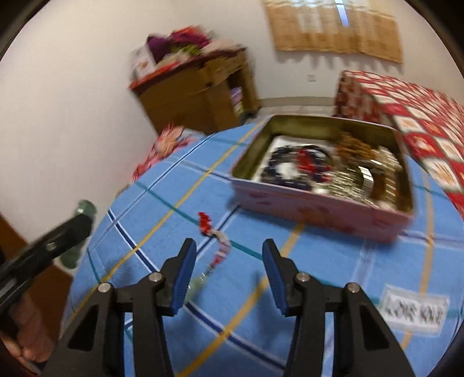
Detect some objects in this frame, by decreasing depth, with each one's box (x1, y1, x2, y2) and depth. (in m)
wooden desk: [131, 50, 260, 134]; 0.964 m
dark beaded bracelet: [261, 146, 312, 191]; 0.211 m
green cylindrical object: [184, 273, 208, 303]; 0.160 m
pink box: [231, 115, 414, 243]; 0.127 m

